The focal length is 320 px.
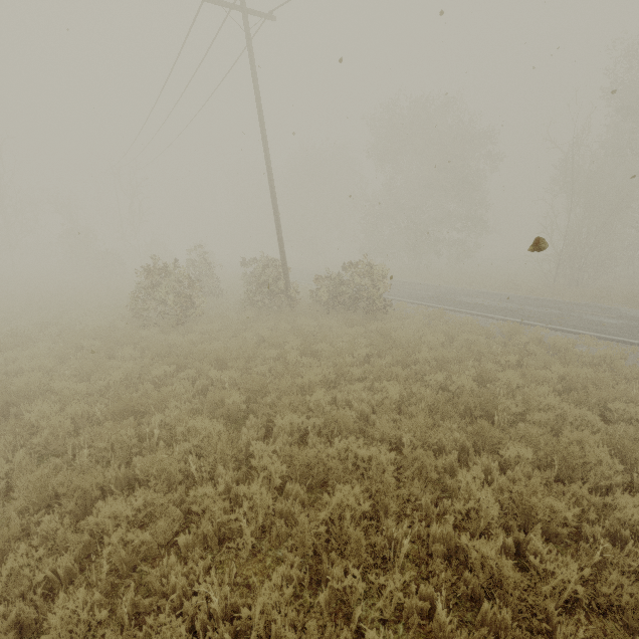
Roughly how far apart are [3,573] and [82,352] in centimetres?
792

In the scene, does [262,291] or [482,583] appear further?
[262,291]

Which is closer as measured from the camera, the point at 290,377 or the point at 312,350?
the point at 290,377

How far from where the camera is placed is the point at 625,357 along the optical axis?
9842mm

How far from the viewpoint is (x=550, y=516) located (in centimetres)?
413

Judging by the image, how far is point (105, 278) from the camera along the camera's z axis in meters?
26.6

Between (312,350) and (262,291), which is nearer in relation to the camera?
(312,350)

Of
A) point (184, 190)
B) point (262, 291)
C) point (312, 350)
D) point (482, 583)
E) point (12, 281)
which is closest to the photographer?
point (482, 583)

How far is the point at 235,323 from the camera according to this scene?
1338 centimetres

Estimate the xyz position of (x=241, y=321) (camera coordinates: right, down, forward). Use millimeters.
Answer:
(-3324, 57, 13737)

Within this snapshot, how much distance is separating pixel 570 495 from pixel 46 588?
20.8 ft

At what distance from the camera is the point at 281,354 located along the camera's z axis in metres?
9.34

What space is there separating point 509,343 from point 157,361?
1126cm

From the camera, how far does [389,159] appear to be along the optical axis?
29816mm

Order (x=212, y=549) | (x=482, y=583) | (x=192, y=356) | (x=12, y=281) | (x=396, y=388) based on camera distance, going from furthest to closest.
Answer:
(x=12, y=281)
(x=192, y=356)
(x=396, y=388)
(x=212, y=549)
(x=482, y=583)

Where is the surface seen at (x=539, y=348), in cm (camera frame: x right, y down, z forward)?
(673, 87, 983)

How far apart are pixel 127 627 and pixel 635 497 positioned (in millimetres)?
6113

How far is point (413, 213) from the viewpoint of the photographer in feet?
101

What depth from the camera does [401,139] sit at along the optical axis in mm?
28637
